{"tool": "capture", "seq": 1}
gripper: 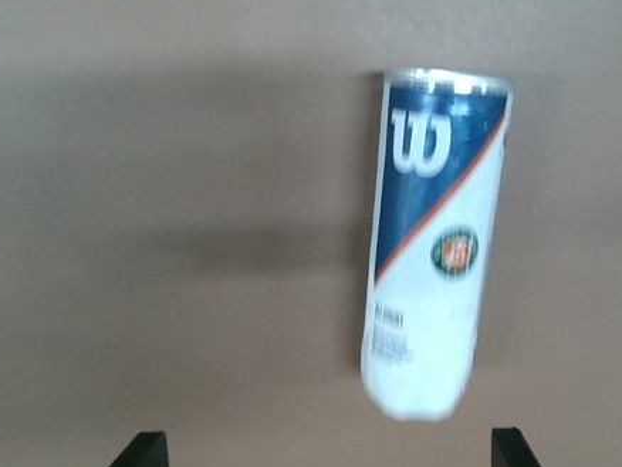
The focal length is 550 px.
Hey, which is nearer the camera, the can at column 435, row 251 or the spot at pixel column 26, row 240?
The can at column 435, row 251
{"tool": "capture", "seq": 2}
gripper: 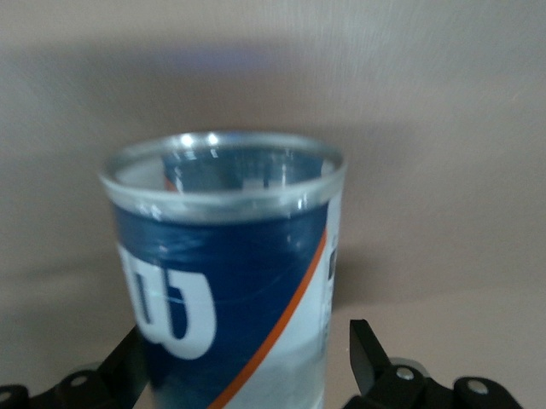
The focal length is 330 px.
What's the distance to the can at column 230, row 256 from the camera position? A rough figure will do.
9 cm
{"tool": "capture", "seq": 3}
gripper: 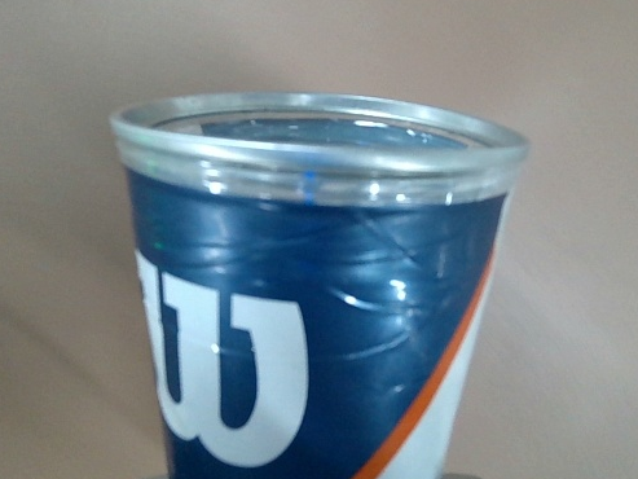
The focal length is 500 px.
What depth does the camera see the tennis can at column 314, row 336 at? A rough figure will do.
12 cm
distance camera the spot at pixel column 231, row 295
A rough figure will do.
12 cm
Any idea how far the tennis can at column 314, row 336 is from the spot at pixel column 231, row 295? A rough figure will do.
2 cm
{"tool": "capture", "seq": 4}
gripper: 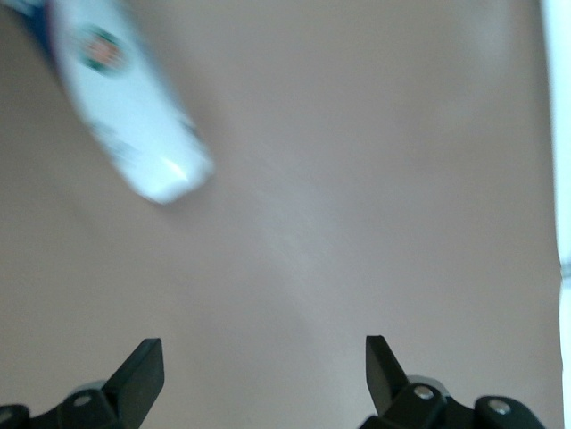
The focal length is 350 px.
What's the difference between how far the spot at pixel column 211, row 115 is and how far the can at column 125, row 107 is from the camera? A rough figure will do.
6 cm
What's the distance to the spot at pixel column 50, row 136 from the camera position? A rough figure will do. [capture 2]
14 cm
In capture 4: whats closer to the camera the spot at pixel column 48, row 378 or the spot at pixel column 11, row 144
The spot at pixel column 11, row 144
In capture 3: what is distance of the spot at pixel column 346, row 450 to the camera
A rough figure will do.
11 cm
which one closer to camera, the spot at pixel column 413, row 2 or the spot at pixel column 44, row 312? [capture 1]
The spot at pixel column 413, row 2
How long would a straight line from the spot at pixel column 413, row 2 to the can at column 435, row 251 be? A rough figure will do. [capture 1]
15 cm
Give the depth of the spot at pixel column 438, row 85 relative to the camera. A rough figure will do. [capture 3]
27 cm
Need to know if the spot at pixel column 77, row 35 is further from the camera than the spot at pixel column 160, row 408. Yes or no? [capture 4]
No
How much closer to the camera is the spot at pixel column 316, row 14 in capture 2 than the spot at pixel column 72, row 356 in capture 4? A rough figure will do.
27 cm
